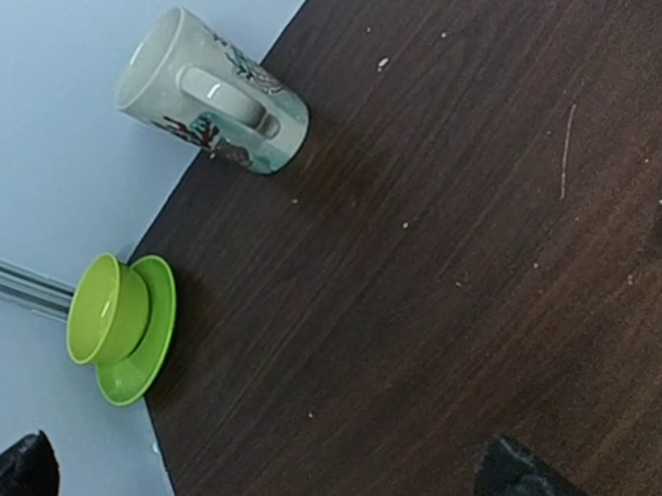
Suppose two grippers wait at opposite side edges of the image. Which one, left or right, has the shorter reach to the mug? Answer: left
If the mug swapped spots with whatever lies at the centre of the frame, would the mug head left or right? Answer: right
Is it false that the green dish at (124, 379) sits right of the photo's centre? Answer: yes
